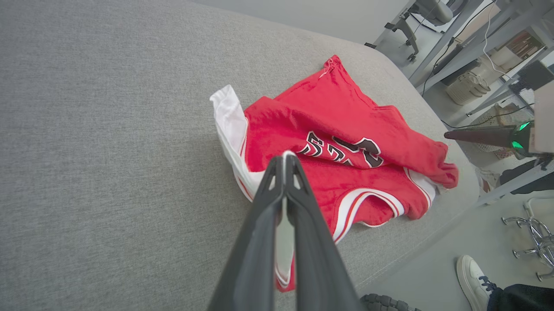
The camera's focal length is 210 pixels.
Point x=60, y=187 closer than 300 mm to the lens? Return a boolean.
True
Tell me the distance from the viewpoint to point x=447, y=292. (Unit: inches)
30.6 in.
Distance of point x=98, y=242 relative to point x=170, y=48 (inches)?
It's about 8.9 in.
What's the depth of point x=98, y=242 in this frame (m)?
That's 0.149 m.
